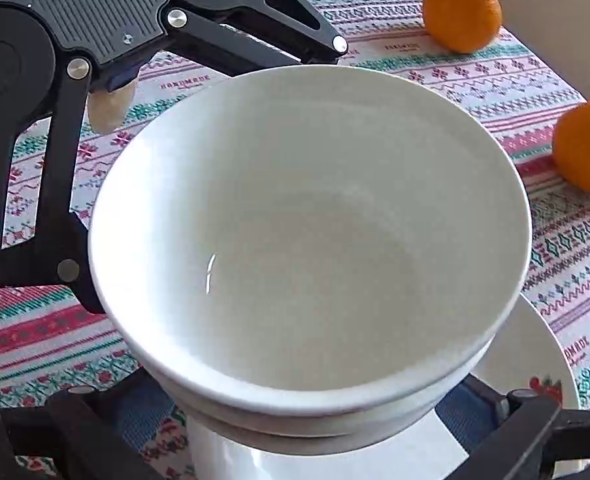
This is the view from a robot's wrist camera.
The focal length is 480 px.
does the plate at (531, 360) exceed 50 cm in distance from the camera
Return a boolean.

False

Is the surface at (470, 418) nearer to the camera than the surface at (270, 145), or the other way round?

The surface at (470, 418).

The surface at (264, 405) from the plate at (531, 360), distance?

19.4 cm.

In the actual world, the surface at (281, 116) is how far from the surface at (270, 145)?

1.0 cm.

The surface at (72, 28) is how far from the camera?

13.6 cm.

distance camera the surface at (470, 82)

42.5 cm.

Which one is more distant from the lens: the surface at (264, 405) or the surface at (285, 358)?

The surface at (285, 358).

